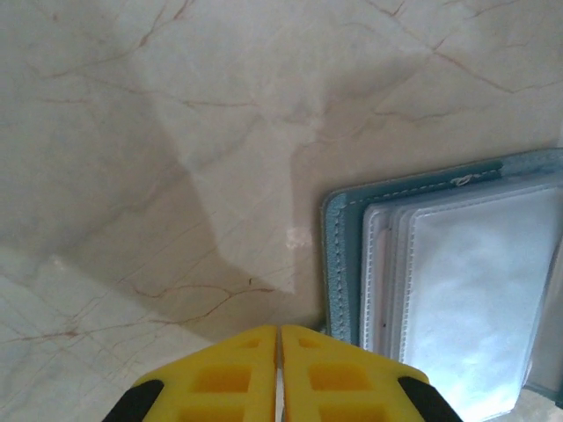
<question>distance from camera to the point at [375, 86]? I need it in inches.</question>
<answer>3.3 inches</answer>
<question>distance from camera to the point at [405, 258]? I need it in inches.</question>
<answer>3.6 inches</answer>
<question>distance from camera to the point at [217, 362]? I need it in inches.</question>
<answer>2.8 inches</answer>
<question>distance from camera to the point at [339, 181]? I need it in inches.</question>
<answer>3.6 inches</answer>
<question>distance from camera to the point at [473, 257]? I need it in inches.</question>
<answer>3.8 inches</answer>
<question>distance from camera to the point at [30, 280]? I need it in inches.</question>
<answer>3.1 inches</answer>
